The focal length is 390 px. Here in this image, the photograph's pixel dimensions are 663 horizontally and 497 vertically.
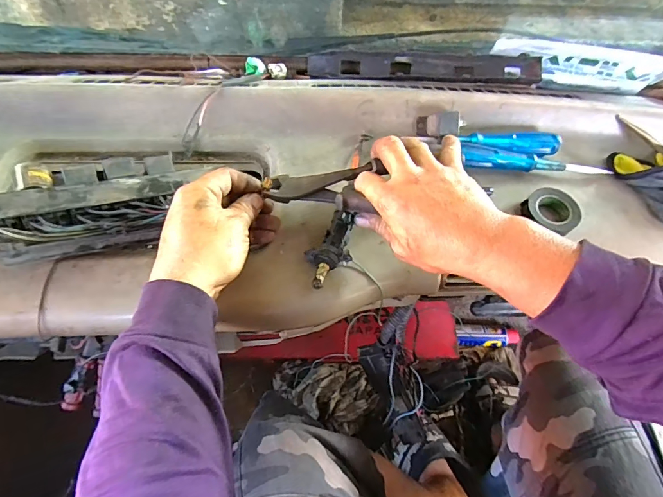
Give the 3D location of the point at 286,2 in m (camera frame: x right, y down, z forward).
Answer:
(-0.185, -1.021, 1.631)

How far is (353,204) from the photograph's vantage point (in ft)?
1.208

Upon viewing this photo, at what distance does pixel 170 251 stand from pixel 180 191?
0.055 meters

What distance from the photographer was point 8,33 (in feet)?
1.669

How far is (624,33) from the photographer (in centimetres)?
163.4

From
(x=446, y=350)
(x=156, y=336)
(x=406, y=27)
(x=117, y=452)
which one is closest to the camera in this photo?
(x=117, y=452)

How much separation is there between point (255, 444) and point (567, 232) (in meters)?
0.430

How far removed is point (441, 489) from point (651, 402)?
1.673 feet

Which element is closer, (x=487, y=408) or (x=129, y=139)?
(x=129, y=139)

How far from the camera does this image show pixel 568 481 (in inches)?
16.06

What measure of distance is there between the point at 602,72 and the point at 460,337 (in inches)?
24.85

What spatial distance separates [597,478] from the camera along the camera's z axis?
395 mm

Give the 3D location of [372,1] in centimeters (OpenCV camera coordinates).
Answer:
(18.3, -110.6, 176.1)

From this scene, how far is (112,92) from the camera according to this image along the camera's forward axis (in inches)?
17.59

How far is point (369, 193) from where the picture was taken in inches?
13.86

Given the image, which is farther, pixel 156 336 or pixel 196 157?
pixel 196 157

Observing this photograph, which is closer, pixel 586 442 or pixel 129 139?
pixel 586 442

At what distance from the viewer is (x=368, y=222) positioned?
0.381 metres

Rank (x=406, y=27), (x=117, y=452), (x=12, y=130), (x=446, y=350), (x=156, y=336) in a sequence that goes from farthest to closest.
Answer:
(x=406, y=27) > (x=446, y=350) > (x=12, y=130) > (x=156, y=336) > (x=117, y=452)

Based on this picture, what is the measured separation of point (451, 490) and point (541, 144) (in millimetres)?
589

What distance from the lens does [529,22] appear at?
1735 millimetres

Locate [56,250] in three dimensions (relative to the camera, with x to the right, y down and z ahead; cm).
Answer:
(-25.9, 0.2, 37.1)

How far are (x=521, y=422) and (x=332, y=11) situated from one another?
169.9cm
